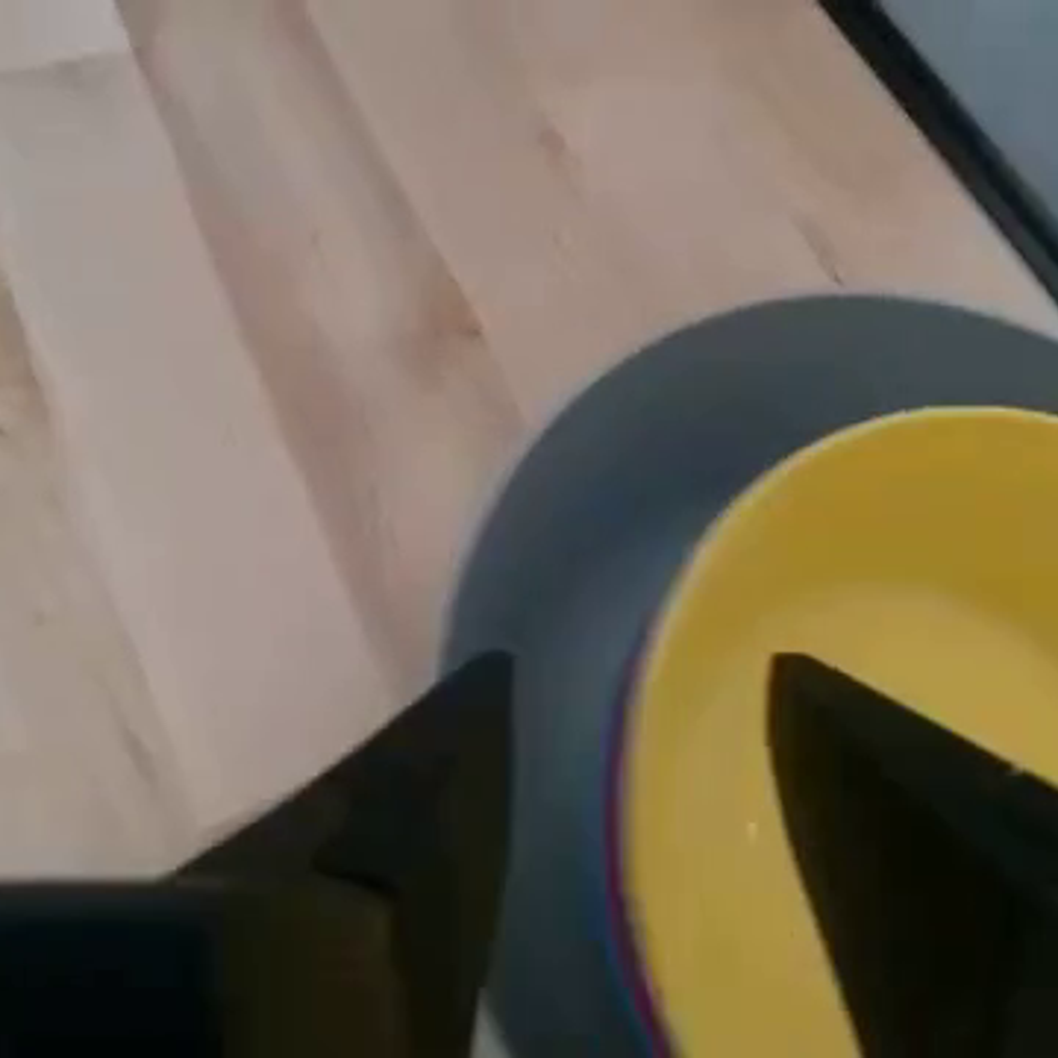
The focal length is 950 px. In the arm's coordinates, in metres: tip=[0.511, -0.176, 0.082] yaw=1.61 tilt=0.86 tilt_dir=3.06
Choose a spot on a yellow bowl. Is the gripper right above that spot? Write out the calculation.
Yellow bowl: pixel (1024, 677)
Spot straight below the gripper: (639, 717)
Error right in the picture ≈ 0.072 m
Error up in the picture ≈ 0.019 m
Picture right, in the arm's axes = (cos(yaw), sin(yaw)) = (cos(1.61), sin(1.61)) = (-0.039, 0.999)
Picture up, in the arm's axes = (-sin(yaw), cos(yaw)) = (-0.999, -0.039)
Move = error right × picture right + error up × picture up = 0.072 × (-0.039, 0.999) + 0.019 × (-0.999, -0.039) = (-0.022, 0.071) m
Target = tip + move = (0.511, -0.176) + (-0.022, 0.071) = (0.489, -0.105) m
Length of the move = √((-0.022)² + 0.071²) = 0.074 m
Lined up (within 0.02 m)? 0.074 ≥ 0.02, so no
